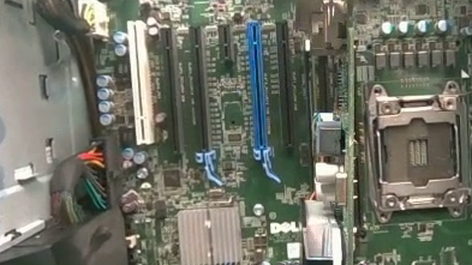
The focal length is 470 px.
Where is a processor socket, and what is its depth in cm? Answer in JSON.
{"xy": [417, 132], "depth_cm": 35.0}
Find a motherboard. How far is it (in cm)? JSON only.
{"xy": [233, 114], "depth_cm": 34.5}
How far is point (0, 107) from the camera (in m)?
0.235
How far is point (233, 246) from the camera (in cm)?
34.7
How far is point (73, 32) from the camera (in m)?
0.286
